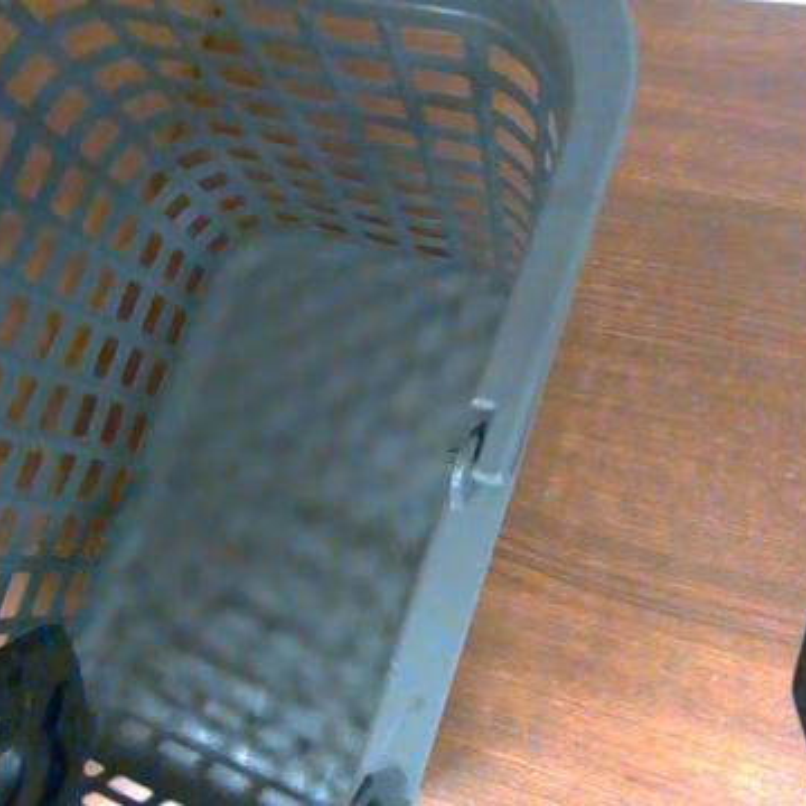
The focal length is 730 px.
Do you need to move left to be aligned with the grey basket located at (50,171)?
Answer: yes
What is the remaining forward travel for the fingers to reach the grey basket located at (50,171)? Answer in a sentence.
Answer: The approach-axis offset between the TCP and the grey basket located at (50,171) is 0.308 metres.
